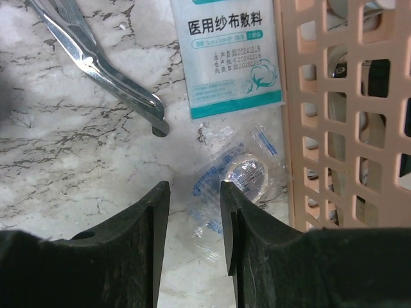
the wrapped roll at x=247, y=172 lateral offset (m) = 0.035 right
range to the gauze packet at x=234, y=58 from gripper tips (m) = 0.079
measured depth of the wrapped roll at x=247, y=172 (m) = 0.173
